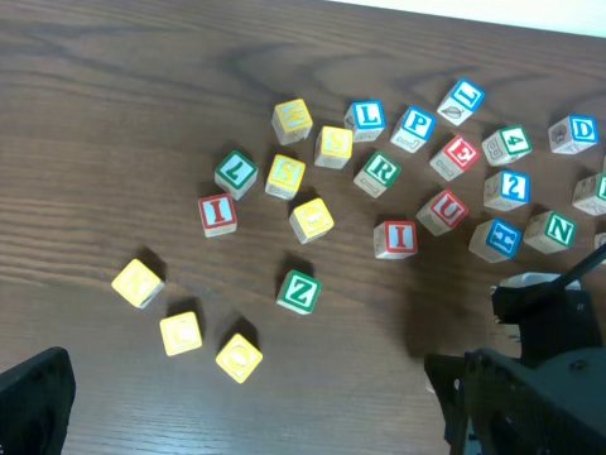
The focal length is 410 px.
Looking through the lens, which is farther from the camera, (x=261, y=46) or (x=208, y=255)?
(x=261, y=46)

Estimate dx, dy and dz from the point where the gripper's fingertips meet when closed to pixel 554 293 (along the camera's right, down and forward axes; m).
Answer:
(0.157, 0.005, 0.160)

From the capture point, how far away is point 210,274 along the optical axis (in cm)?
37.9

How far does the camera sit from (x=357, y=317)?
0.397 meters

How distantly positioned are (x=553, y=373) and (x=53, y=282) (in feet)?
1.220

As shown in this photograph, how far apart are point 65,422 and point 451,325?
382 millimetres

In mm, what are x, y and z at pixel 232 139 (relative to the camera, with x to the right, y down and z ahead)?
(-73, -90, 417)

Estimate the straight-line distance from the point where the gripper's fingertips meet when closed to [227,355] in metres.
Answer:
0.259

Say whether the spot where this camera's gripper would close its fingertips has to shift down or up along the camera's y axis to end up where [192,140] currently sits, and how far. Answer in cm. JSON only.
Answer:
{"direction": "up", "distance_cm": 12.2}

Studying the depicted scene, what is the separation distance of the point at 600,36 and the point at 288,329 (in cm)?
53.1

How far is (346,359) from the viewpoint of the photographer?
1.264 feet

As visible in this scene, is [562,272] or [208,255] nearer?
[208,255]

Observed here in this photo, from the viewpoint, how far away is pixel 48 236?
14.13 inches

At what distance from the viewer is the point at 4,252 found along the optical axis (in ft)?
1.143

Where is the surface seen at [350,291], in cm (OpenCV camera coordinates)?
(4.4, 6.1, 40.2)

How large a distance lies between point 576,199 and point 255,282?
359mm

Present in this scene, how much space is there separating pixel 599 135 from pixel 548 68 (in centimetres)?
9.7

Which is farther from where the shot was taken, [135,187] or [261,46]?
[261,46]

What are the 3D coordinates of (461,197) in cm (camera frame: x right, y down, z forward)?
(16.6, -3.1, 45.0)

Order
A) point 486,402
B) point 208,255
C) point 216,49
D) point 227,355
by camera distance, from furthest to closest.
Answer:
point 216,49, point 208,255, point 227,355, point 486,402

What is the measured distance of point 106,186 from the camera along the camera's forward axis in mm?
381

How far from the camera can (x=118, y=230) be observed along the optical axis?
373mm

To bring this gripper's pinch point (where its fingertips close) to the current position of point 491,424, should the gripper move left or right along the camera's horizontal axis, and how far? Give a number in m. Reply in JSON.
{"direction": "right", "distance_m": 0.048}

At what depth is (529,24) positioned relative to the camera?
20.54 inches

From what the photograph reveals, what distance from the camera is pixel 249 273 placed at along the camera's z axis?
15.23 inches

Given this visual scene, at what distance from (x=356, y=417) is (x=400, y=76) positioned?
361 millimetres

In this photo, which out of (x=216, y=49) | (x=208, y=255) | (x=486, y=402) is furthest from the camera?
(x=216, y=49)
